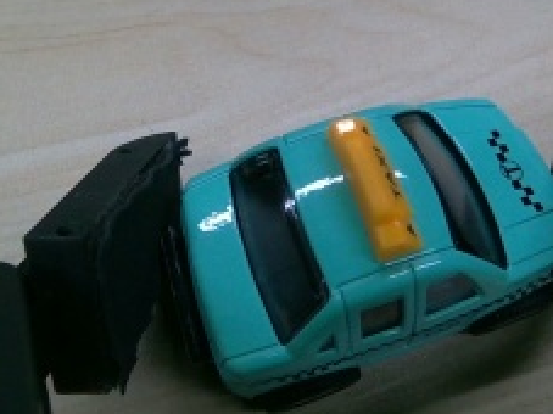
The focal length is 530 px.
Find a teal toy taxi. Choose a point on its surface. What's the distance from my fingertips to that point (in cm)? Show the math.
Where the fingertips would meet: pixel (364, 179), depth ≈ 11.4 cm
Teal toy taxi: pixel (376, 244), depth ≈ 6.2 cm
Ahead = object depth - fingertip depth = 6.2 - 11.4 = -5.2 cm
Right of the fingertips ≈ -0.3 cm
Down from the fingertips ≈ 0.4 cm
Total distance = √(ahead² + right² + down²) = √((-5.2)² + (-0.3)² + 0.4²) = 5.2 cm
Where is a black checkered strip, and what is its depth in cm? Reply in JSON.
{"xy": [512, 171], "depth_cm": 7.9}
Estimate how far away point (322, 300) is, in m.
0.063
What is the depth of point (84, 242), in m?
0.062
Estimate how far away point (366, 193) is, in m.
0.063
